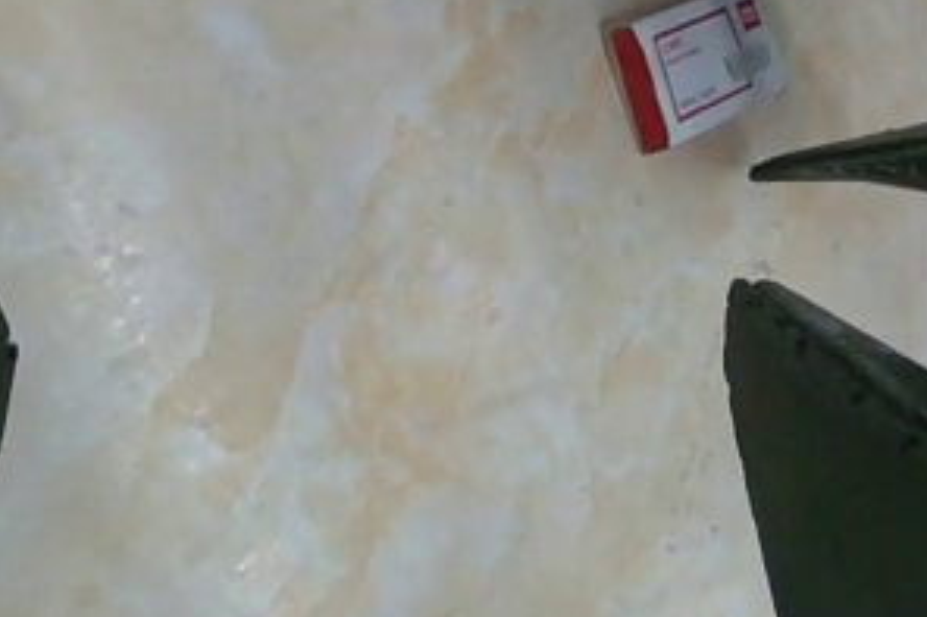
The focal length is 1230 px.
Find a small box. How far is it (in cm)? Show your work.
Location: (703, 61)
Edges: (680, 7), (718, 127)
Size in pixels = sqrt((718 - 680)^2 + (127 - 7)^2) = 126 px
Actual size: about 3.8 cm
Depth = focal length * actual size / size in pixels = 1230 * 3.8 / 126 = 37.1 cm
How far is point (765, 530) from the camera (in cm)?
13.4
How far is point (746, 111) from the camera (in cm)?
40.3
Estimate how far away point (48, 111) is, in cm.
24.9
